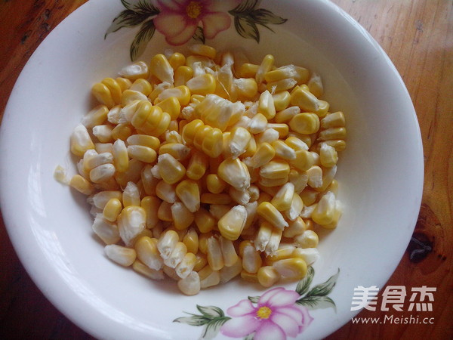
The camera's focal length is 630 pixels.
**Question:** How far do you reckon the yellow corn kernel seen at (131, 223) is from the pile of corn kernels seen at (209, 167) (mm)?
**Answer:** Roughly 35 mm.

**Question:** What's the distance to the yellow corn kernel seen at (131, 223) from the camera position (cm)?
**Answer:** The yellow corn kernel seen at (131, 223) sits about 22.1 cm away.

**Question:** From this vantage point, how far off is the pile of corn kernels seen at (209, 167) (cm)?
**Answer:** 23.1 cm or so.

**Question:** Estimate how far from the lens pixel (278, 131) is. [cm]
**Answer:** About 23.6 cm from the camera.

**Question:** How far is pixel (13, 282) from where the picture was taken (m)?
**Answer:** Around 0.246 m.

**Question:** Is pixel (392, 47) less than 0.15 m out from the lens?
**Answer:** nope

